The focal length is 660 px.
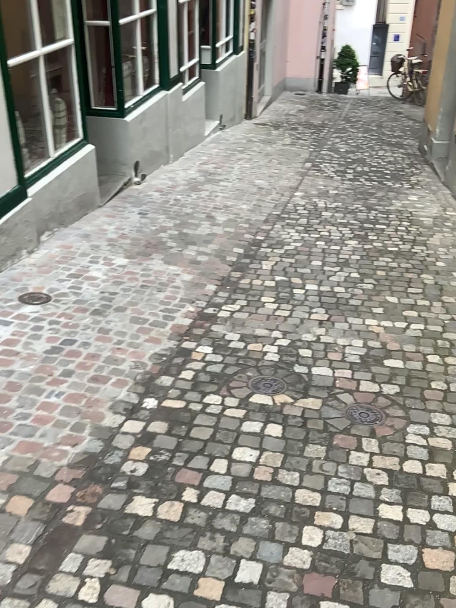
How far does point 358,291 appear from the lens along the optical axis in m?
4.36

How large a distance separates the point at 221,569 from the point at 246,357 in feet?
4.87

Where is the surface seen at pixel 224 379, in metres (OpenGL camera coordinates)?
(-0.02, -0.37, -3.22)

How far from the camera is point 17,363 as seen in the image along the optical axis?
10.5ft

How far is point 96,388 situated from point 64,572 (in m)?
1.13

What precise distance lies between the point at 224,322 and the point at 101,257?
1.27m

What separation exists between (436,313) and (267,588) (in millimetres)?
2471

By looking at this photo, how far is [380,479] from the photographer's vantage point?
8.29 ft

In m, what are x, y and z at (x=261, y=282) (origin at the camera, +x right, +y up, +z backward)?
(0.23, 0.15, -4.47)

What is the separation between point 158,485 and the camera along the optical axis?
2.46 metres

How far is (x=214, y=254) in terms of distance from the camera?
4.92m

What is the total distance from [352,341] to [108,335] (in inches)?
52.4

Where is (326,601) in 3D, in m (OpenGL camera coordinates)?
(0.30, -0.89, -1.97)

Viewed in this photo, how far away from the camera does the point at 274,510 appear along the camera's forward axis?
2.35m

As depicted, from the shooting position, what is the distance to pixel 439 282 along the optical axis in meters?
4.53

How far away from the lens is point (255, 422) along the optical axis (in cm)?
287

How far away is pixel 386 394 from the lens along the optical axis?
3119mm
